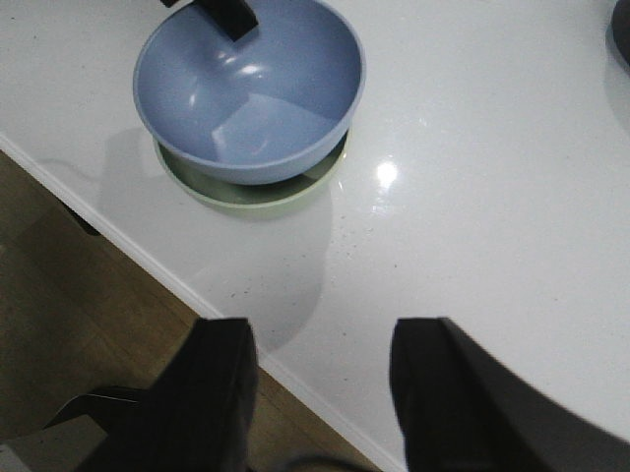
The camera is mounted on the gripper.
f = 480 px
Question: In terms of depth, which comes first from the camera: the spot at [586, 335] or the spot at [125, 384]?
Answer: the spot at [586, 335]

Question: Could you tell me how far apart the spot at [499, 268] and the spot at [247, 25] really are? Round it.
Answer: around 24cm

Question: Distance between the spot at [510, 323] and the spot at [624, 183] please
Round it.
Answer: around 15cm

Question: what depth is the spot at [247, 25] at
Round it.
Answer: around 32cm

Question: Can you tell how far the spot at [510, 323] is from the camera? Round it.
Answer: around 33cm

